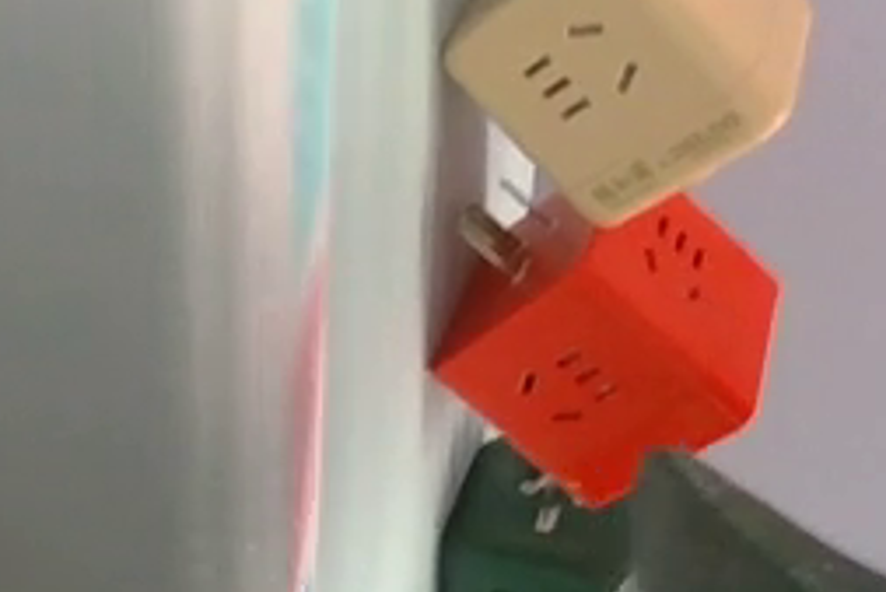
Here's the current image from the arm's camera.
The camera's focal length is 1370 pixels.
[request] Suppose someone pokes the beige cube located at (632, 40) so it slides left in the picture; does it go toward the centre or away from the centre of the frame?
[reply] Toward the centre.
[request] If the goal is to get the beige cube located at (632, 40) nearer the photo's vertical midline, should I tap its left or right side?
[reply] Right.
[request] If this photo were flipped upside down, would the green cube located at (534, 586) appear below the beige cube located at (632, 40)?
[reply] No.
[request] If paint floods the photo upward from the bottom, does the red cube located at (614, 359) stay clear of it longer than the beige cube located at (632, 40)?
[reply] No.
